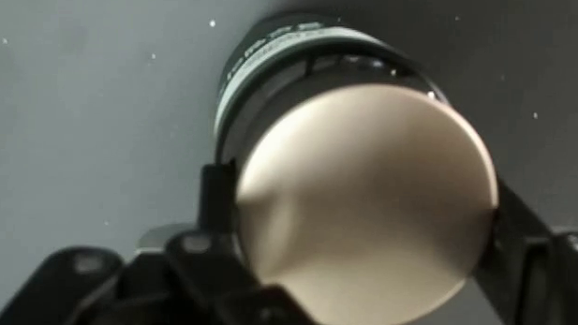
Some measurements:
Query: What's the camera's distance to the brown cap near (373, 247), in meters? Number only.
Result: 0.157
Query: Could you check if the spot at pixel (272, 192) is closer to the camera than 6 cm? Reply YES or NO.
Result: NO
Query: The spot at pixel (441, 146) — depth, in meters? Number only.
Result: 0.152
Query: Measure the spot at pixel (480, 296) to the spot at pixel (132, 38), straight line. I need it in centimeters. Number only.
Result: 18.1
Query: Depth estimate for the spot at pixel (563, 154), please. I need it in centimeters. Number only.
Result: 28.2
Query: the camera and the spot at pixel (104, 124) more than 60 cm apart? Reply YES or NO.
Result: NO
